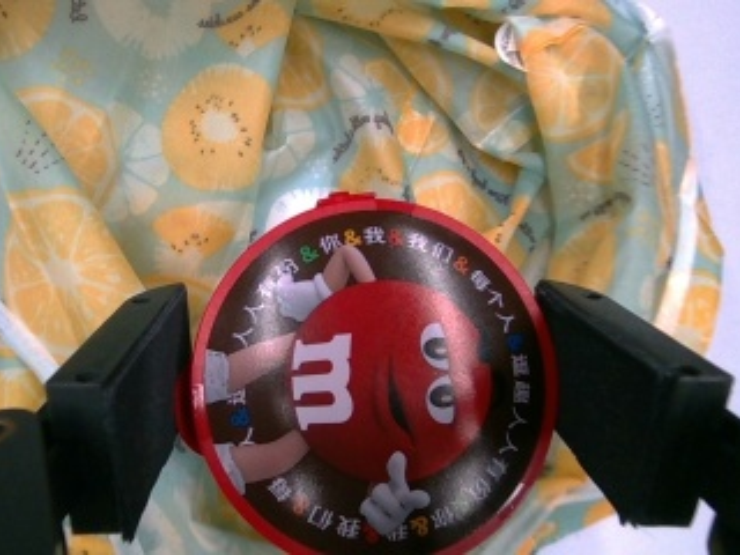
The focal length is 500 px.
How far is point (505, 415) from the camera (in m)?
0.086
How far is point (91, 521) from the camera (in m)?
0.068
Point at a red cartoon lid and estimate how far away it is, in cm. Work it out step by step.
Position in the image: (375, 375)
Edges: (193, 373), (553, 373)
Size in the image = 553 − 193 = 360 px
Physical size ≈ 6.2 cm
Depth = focal length × physical size / size in the image = 500 × 6.2 / 360 = 8.6 cm
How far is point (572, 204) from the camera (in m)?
0.203
